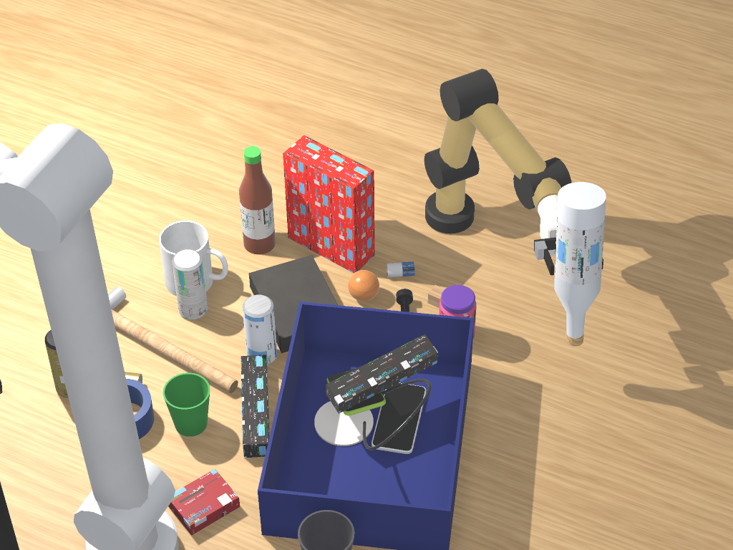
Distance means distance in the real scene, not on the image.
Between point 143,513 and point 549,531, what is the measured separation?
649mm

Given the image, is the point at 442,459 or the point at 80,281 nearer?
the point at 80,281

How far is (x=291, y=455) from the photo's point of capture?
272.8 centimetres

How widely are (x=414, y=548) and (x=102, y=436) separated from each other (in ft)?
1.841

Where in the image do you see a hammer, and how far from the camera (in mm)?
(168, 346), 2865 mm

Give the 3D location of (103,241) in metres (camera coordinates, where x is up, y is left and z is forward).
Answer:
(0.063, 0.495, 3.080)

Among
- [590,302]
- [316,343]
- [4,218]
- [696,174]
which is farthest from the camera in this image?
[696,174]

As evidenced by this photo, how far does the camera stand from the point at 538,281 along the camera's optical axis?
2998 millimetres

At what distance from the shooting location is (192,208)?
10.302 feet

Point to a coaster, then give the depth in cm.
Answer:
(341, 425), 276.4 cm

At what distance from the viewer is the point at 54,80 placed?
340.5cm

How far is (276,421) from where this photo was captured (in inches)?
103.57

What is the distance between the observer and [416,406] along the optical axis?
278.6 cm

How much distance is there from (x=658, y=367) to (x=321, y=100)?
3.074 feet

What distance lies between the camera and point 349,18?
3540mm

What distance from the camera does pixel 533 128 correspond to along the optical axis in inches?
129.45

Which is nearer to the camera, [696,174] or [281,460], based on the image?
[281,460]

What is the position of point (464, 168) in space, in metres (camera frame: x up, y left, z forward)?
(0.194, -0.180, 2.988)

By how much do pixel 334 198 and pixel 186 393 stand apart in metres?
0.442
